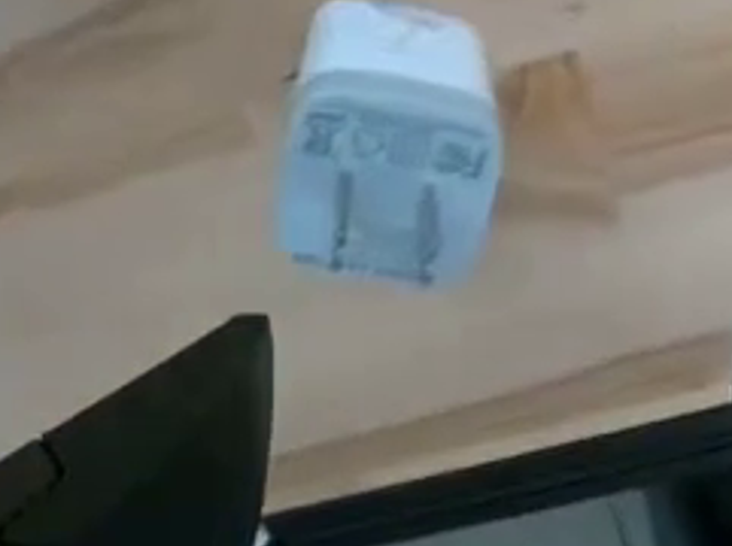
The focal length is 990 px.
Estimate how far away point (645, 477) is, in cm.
24.3
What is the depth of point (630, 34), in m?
0.180
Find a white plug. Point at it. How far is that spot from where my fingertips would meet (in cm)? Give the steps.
Where the fingertips would meet: at (513, 360), depth ≈ 11.0 cm
White plug: at (390, 177), depth ≈ 14.7 cm
Ahead = object depth − fingertip depth = 14.7 − 11.0 = 3.7 cm
Right of the fingertips ≈ -1.5 cm
Down from the fingertips ≈ -2.1 cm
Distance = √(ahead² + right² + down²) = √(3.7² + (-1.5)² + (-2.1)²) = 4.5 cm
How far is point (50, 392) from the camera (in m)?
0.223
